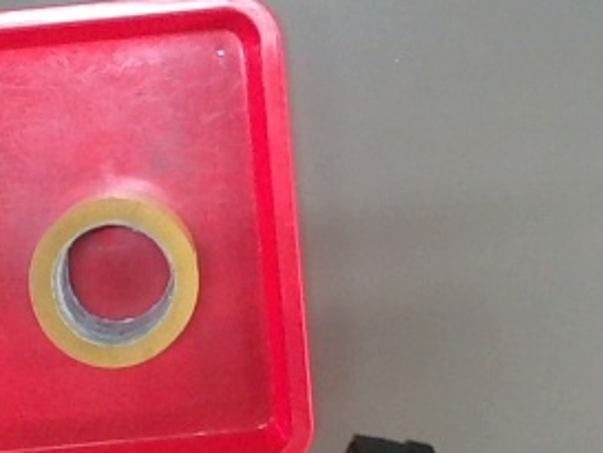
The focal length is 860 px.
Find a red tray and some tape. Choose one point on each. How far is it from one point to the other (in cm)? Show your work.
Red tray: pixel (20, 113), depth ≈ 58.6 cm
Tape: pixel (96, 339), depth ≈ 58.1 cm
Difference in the image plane ≈ 16.2 cm
Depth difference = 58.6 − 58.1 = 0.5 cm
Straight-line distance = √(difference in the image plane² + depth difference²) = √(16.2² + 0.5²) = 16.2 cm
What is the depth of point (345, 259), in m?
0.604
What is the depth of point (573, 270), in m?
0.606
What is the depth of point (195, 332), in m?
0.609
